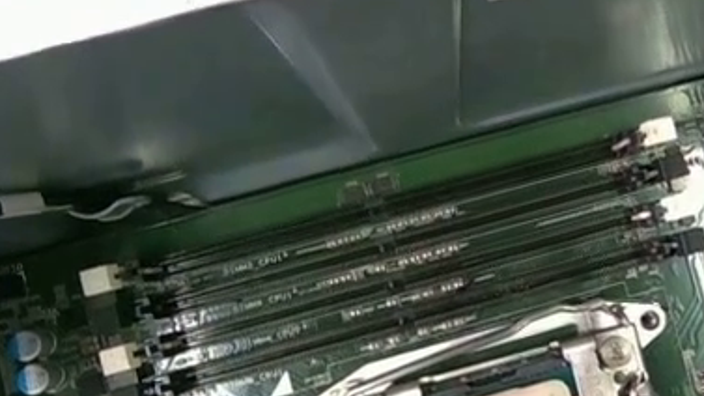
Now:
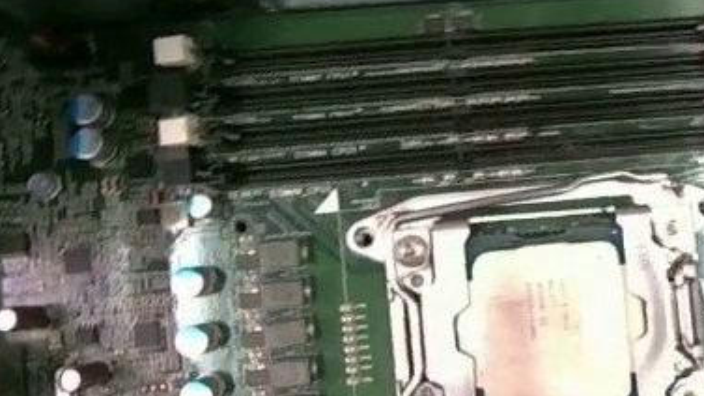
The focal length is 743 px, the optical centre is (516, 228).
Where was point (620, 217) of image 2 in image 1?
[566, 350]
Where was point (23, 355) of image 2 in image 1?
out of view
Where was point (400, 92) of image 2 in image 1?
[332, 265]
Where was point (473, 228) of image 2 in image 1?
[425, 388]
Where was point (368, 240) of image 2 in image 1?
out of view
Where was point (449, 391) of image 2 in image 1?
out of view
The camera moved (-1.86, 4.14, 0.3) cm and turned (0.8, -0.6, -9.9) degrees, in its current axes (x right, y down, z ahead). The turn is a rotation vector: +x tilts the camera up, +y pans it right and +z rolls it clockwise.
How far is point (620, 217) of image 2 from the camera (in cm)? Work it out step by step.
In image 1: (566, 350)
Lens distortion: small
With the camera's turn undone = (566, 350) rotated by (-0.8, 0.6, 9.9) degrees = (551, 368)
Disparity in y = 368 - 217 = 151 px
Pixels from centre = 368 - 228 = 140 px
Depth = (focal length · move down - pixels from centre · move ahead) / disparity = (743 · 4.14 - 140 · 0.3) / 151 = (3076.02 - 42) / 151 = 3034.02 / 151 = 20.1 cm
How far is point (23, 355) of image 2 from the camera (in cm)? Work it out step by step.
In image 1: out of view, so can't triangulate
Depth by eye ≈ 19.2 cm
